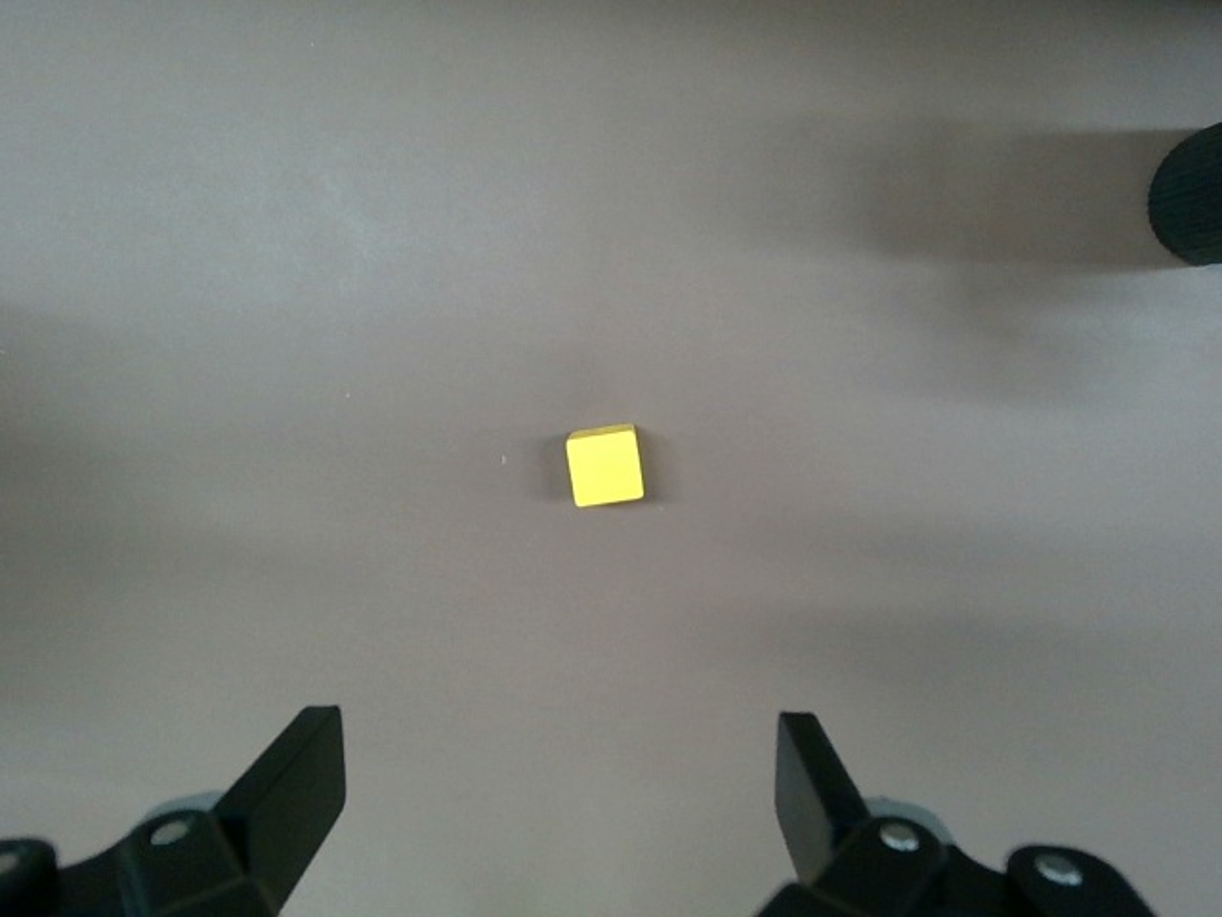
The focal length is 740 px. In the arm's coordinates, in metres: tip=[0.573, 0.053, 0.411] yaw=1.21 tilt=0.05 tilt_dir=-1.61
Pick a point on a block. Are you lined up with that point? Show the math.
Block: pixel (604, 469)
Where the gripper would land: (617, 479)
Offset right in the image ≈ -0.009 m
Offset up in the image ≈ 0.007 m
Image right, in the arm's axes = (cos(yaw), sin(yaw)) = (cos(1.21), sin(1.21)) = (0.353, 0.936)
Image up, in the arm's axes = (-sin(yaw), cos(yaw)) = (-0.936, 0.353)
Move = offset right × image right + offset up × image up = -0.009 × (0.353, 0.936) + 0.007 × (-0.936, 0.353) = (-0.010, -0.006) m
New position = tip + move = (0.573, 0.053) + (-0.010, -0.006) = (0.563, 0.047) m
Distance to move = √((-0.010)² + (-0.006)²) = 0.012 m
Lined up (within 0.02 m)? 0.012 < 0.02, so yes
